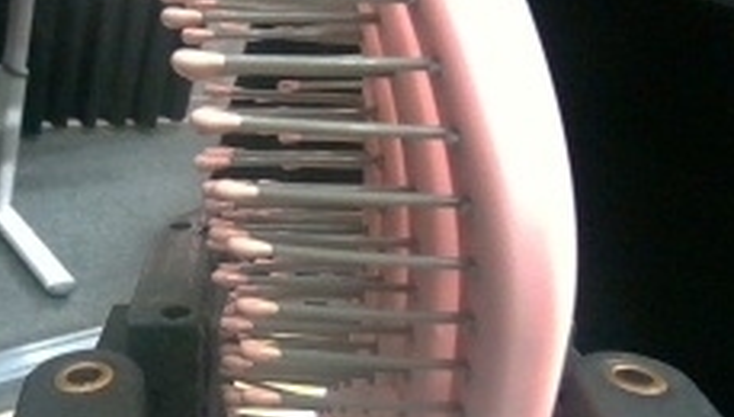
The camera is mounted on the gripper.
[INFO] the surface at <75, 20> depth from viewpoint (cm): 207.2
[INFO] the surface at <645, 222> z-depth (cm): 111.8
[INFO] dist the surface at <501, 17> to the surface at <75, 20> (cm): 227.4
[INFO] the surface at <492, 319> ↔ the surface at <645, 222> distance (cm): 112.0
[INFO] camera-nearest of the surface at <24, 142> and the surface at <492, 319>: surface at <492, 319>
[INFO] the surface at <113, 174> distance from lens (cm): 208.2
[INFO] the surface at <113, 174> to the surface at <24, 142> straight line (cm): 31.1
